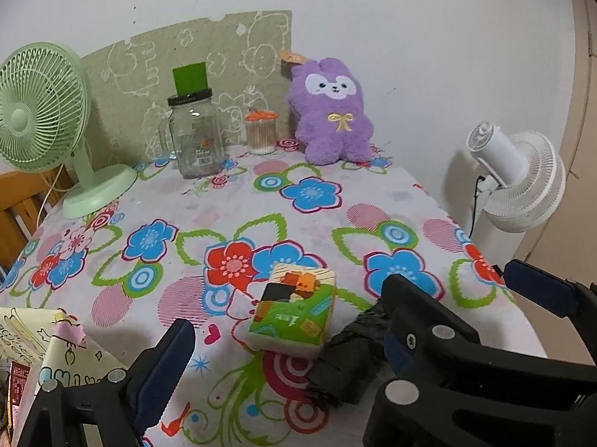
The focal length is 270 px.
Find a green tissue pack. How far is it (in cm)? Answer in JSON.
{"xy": [292, 309], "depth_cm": 18.3}
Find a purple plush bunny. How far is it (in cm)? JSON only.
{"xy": [331, 114], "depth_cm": 37.4}
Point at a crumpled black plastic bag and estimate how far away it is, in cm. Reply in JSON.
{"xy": [348, 362], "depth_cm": 14.6}
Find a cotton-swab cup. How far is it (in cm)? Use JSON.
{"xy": [261, 133], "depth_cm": 42.4}
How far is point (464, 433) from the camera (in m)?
0.035
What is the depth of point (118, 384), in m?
0.063
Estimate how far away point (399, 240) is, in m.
0.269
